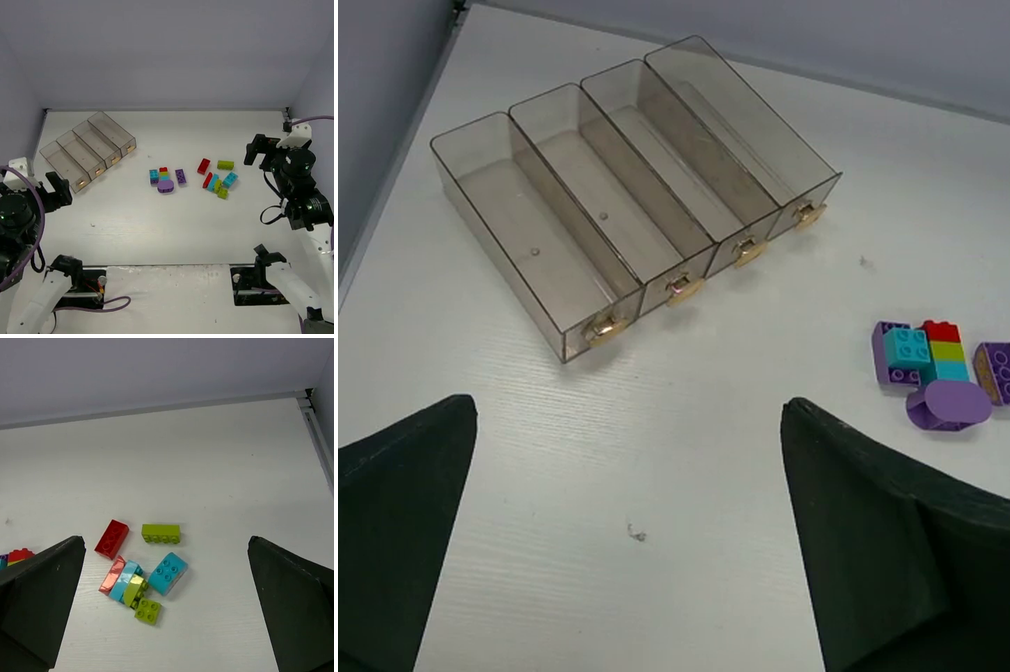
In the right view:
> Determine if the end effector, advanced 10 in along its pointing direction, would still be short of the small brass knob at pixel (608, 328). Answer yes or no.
no
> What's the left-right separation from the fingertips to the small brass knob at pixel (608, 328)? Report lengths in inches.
Compared with the fingertips, the small brass knob at pixel (608, 328) sits off to the side by 1.0 in to the left.
